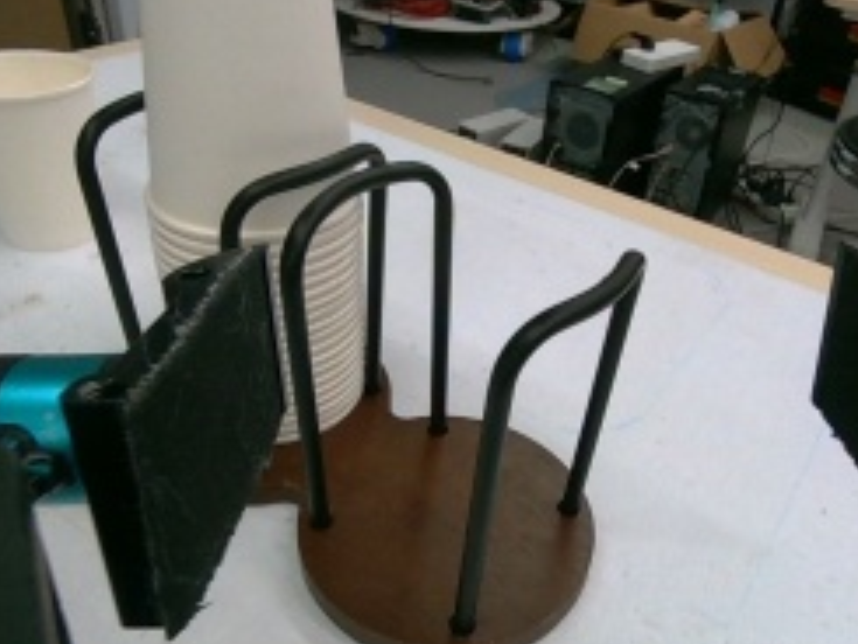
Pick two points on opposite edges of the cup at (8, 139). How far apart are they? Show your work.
Physical span ≈ 10.5 cm
Edges: (8, 50), (8, 239)
Apparent span = 239 - 50 = 189 px
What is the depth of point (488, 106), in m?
2.663
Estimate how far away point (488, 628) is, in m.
0.243
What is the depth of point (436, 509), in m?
0.281
